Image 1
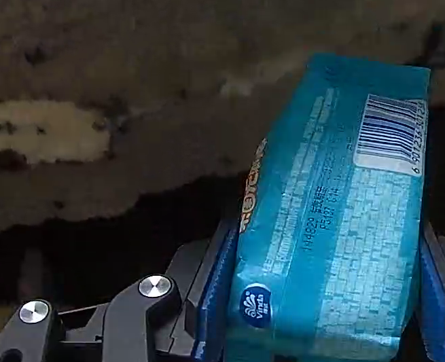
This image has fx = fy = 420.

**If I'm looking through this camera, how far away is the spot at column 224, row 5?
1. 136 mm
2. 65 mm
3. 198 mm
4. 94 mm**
1

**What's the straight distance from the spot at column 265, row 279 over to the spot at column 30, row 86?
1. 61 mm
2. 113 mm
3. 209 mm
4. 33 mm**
2

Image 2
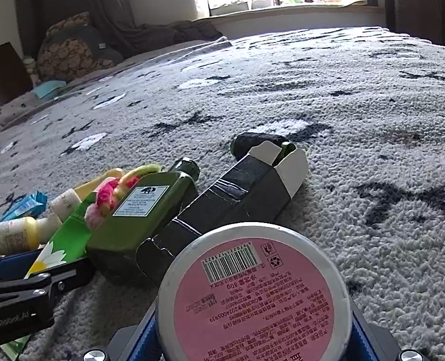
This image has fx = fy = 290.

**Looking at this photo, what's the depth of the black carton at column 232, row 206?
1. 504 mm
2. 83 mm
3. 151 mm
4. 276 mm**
3

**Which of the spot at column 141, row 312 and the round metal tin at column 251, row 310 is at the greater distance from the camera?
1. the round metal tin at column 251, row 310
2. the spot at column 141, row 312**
2

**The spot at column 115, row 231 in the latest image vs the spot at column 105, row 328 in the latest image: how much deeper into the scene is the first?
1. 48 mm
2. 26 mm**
2

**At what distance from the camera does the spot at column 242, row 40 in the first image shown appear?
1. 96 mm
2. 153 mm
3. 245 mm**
2

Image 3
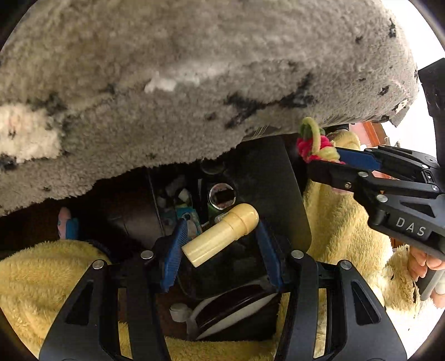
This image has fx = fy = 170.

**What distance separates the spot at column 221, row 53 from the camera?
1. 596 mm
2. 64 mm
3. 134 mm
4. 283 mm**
2

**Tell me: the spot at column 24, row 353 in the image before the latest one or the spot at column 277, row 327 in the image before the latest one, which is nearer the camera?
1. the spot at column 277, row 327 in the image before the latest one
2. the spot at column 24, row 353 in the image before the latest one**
1

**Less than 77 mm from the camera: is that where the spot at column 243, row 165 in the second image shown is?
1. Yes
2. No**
2

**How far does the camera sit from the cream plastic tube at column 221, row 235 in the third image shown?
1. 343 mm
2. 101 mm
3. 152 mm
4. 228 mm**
2

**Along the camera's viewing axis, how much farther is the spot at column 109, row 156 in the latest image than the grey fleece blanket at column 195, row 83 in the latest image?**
24 mm

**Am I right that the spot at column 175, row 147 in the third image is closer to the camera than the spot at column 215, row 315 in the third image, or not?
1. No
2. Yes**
2

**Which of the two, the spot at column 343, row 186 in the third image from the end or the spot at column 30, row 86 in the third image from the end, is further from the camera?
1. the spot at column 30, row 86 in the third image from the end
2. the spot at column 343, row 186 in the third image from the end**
1

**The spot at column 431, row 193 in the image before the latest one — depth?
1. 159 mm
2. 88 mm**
1

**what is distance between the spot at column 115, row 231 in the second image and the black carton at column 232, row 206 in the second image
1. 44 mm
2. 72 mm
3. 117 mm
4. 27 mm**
2

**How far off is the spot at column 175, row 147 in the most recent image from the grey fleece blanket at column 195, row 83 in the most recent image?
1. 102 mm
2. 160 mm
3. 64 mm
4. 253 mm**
3

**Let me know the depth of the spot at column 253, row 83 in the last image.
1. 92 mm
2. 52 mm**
1

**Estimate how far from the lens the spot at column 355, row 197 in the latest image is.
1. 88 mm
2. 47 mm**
1

